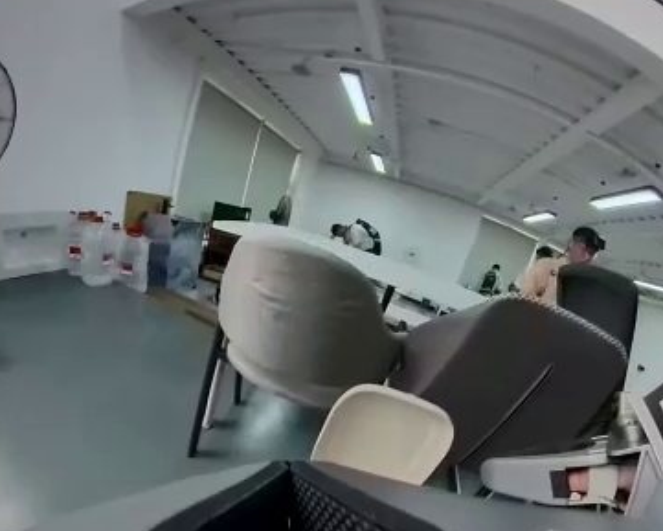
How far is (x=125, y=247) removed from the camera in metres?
1.962

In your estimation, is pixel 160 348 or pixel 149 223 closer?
pixel 160 348

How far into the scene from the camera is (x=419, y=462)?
37.1 cm

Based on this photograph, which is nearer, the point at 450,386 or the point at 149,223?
the point at 450,386

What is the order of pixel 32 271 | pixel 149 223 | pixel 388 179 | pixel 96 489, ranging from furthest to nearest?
pixel 388 179 > pixel 149 223 > pixel 32 271 > pixel 96 489

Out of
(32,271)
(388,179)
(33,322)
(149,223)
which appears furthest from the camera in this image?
(388,179)

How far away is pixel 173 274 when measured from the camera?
269.9cm

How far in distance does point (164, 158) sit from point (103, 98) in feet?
3.216

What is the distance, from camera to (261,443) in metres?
0.886

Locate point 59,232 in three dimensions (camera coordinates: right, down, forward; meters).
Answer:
(-2.183, -0.399, 1.691)

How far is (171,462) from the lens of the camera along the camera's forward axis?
2.160 ft

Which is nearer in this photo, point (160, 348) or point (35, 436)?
point (35, 436)

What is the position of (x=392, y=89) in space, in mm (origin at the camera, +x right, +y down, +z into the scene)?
(741, -2080, 3160)

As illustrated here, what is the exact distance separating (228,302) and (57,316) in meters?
1.505

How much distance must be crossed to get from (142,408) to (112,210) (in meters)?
2.378

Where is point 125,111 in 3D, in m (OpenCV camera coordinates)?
(-1.863, -1.591, 2.164)

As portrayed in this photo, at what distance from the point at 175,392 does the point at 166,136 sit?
2.910 metres

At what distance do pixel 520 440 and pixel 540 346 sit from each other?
0.222 meters

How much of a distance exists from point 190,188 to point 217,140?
829mm

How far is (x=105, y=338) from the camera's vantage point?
3.807ft

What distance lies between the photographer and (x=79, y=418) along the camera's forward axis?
64.9 centimetres

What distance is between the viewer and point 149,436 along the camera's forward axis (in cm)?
72.2

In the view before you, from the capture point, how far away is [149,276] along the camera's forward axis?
2.677 m
